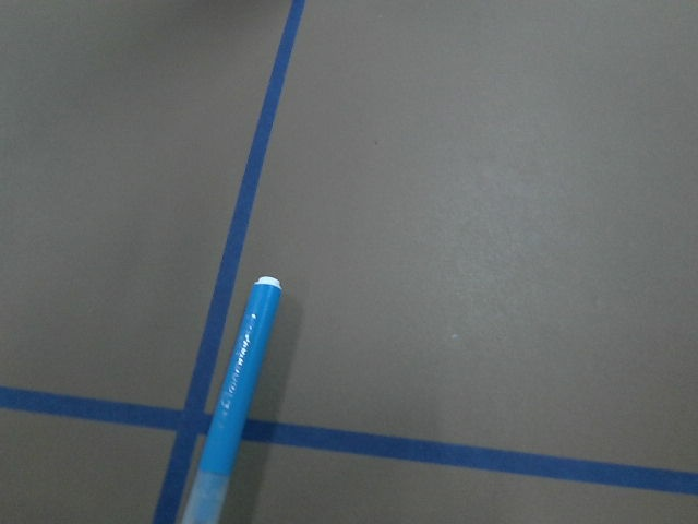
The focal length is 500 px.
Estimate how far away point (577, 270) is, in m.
0.287
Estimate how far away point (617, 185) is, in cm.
31.6
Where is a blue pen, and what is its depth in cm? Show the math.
Position in the image: (204, 504)
Endpoints: (219, 398), (249, 407)
Apparent span = sqrt((249 - 219)^2 + (407 - 398)^2) = 31 px
Physical span: about 1.4 cm
Depth = focal length * physical span / apparent span = 500 * 1.4 / 31 = 22.6 cm
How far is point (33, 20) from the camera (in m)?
0.373
